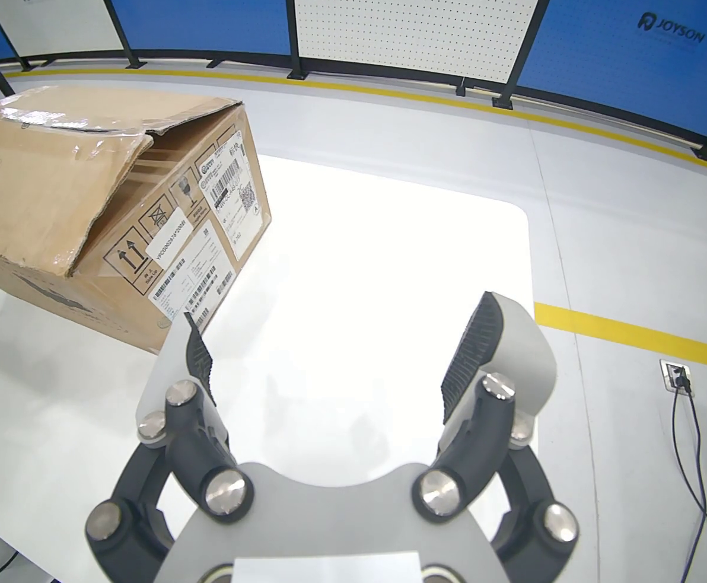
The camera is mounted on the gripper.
The distance from the camera to the surface at (620, 406) is 83.2 centimetres.
The surface at (186, 51) is at a depth of 200.5 centimetres.
The z-distance from the camera to the surface at (298, 194) is 42.8 centimetres.
The surface at (63, 298) lies at roughly 22.1 centimetres from the camera.
Between the surface at (268, 416) and the surface at (357, 226), the one lying at greater depth is the surface at (357, 226).
The distance between the lens and the surface at (605, 109) is 168.4 centimetres.
